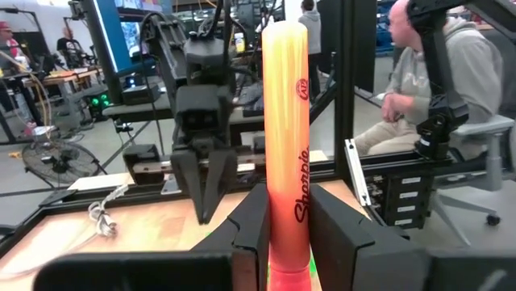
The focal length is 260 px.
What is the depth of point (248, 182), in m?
0.630
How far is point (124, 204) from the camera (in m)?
0.616
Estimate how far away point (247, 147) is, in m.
0.312
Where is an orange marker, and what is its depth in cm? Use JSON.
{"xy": [285, 35], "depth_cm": 8.8}
